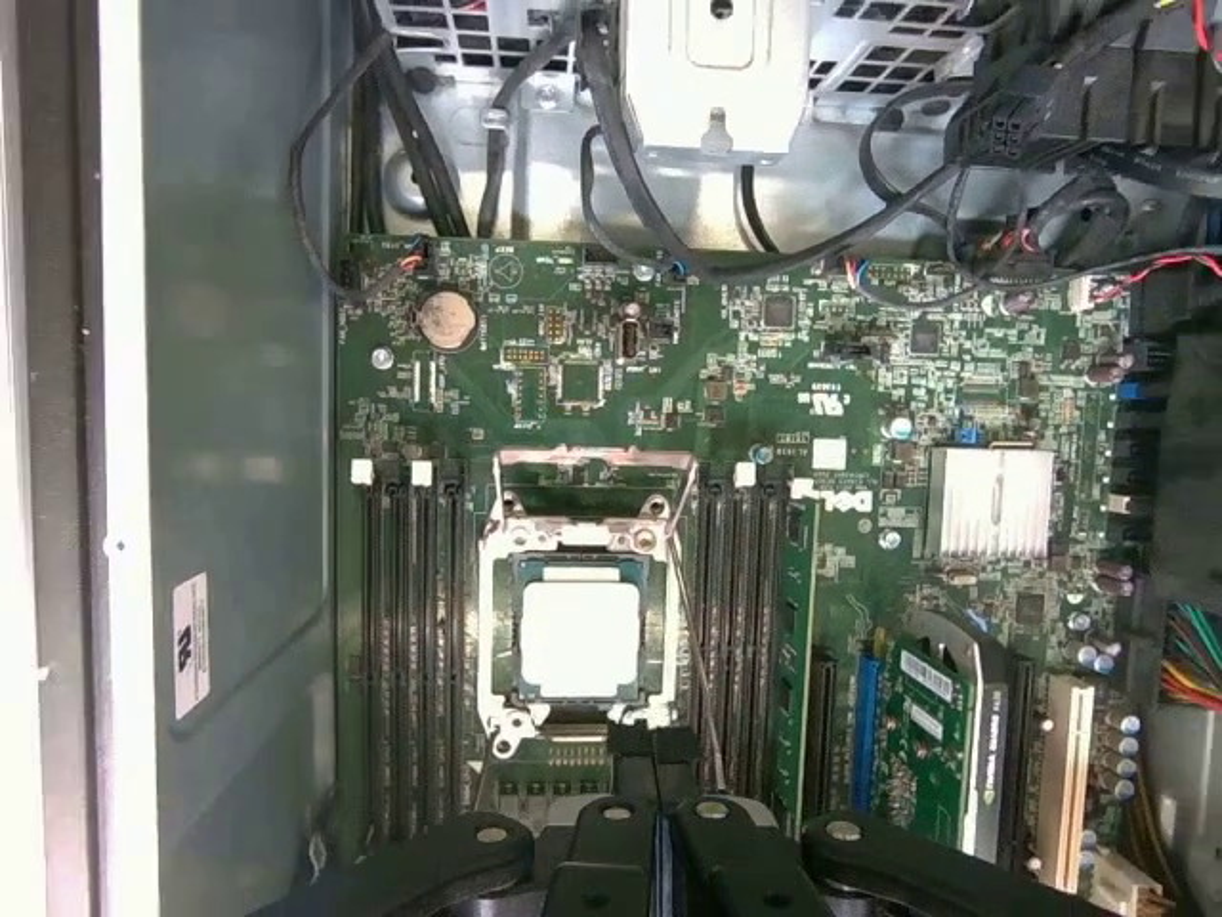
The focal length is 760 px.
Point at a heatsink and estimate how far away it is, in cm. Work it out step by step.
Pixel: (990, 495)
Edge pixels: (931, 502), (1051, 505)
Apparent span = √((1051 - 931)² + (505 - 502)²) = 120 px
Real span ≈ 4.8 cm
Depth = focal length · real span / apparent span = 760 · 4.8 / 120 = 30.4 cm
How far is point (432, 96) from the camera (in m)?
0.29
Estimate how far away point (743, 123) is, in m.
0.20
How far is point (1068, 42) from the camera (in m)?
0.20
